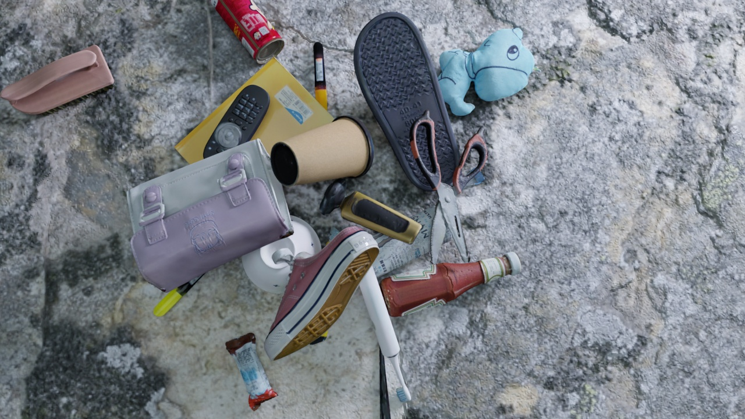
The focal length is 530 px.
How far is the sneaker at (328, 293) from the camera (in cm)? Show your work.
Edges: (355, 226), (272, 359)
Actual size across the line of sight ≈ 20.9 cm
Size in the image = √((355 − 272)² + (359 − 226)²) = 157 px
Depth = focal length × actual size ÷ size in the image = 530 × 20.9 ÷ 157 = 70.6 cm
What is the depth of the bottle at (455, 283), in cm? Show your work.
Edges: (384, 299), (519, 259)
Actual size across the line of sight ≈ 20.6 cm
Size in the image = √((519 − 384)² + (299 − 259)²) = 141 px
Depth = focal length × actual size ÷ size in the image = 530 × 20.6 ÷ 141 = 77.4 cm
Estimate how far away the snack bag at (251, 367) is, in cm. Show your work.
Edges: (232, 339), (259, 407)
Actual size across the line of sight ≈ 10.4 cm
Size in the image = √((259 − 232)² + (407 − 339)²) = 73 px
Depth = focal length × actual size ÷ size in the image = 530 × 10.4 ÷ 73 = 75.5 cm
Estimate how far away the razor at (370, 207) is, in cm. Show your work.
Edges: (324, 193), (421, 227)
Actual size across the line of sight ≈ 14.6 cm
Size in the image = √((421 − 324)² + (227 − 193)²) = 103 px
Depth = focal length × actual size ÷ size in the image = 530 × 14.6 ÷ 103 = 75.1 cm
